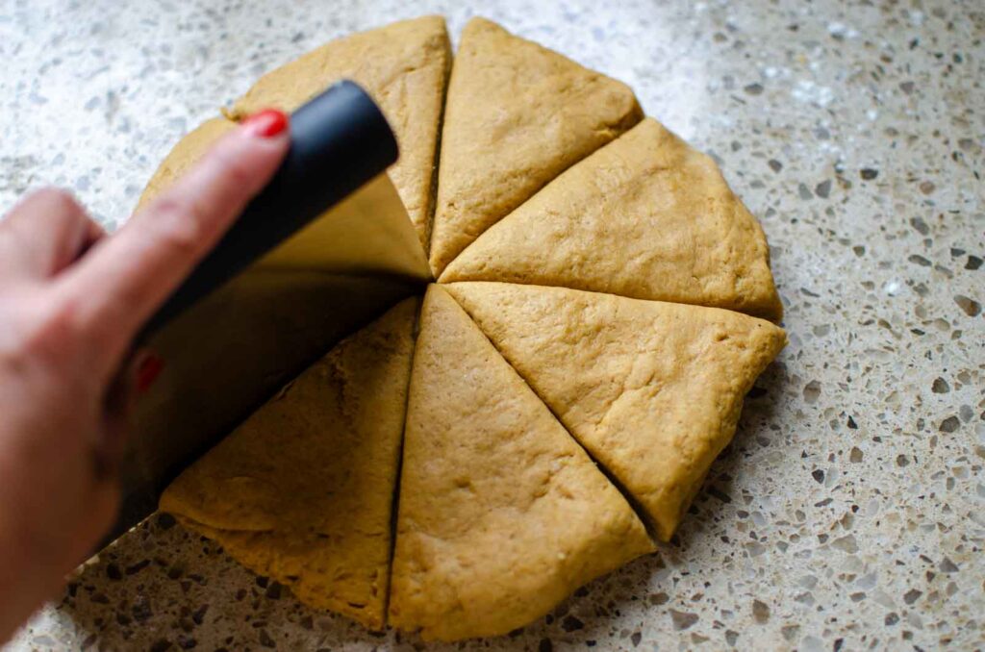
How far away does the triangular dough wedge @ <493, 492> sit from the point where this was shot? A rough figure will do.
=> 17 inches
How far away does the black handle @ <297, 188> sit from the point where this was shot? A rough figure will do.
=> 14 inches
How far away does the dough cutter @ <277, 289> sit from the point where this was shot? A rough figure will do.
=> 16 inches
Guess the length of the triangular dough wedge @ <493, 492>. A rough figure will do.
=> 4 inches
